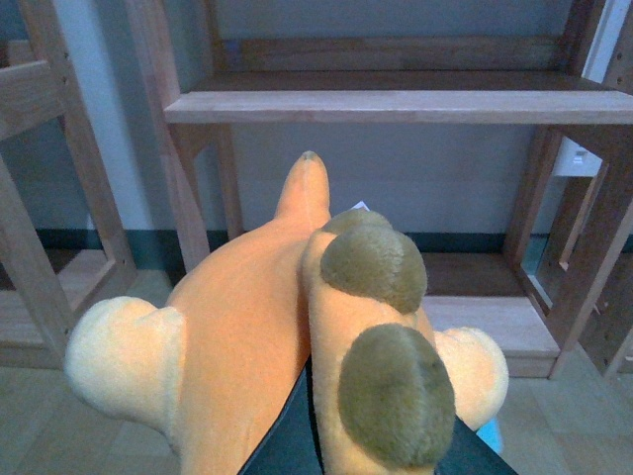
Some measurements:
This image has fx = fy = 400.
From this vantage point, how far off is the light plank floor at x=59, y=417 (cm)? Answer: 66.7
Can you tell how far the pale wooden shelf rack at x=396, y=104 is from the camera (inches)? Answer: 19.4
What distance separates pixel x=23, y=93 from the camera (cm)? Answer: 62.1
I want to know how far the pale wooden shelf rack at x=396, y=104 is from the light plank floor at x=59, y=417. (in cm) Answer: 73.8
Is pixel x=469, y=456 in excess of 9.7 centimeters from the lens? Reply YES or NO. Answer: NO
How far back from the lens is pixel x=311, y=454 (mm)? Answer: 62
